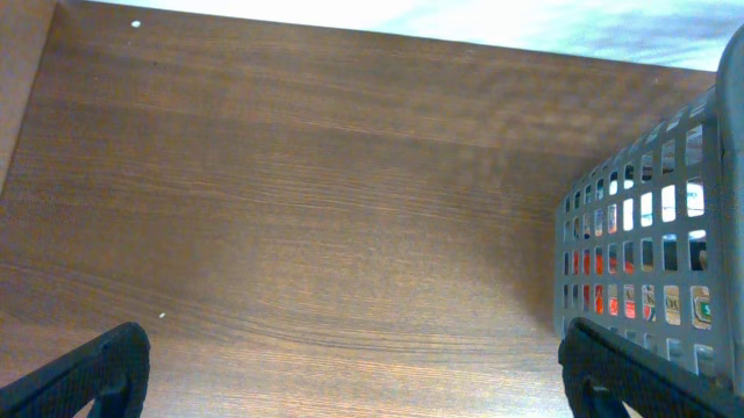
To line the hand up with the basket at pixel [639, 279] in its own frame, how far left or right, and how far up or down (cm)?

21.0 centimeters to the right, 10.7 centimeters down

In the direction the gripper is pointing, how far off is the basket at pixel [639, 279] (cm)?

17.1 centimeters

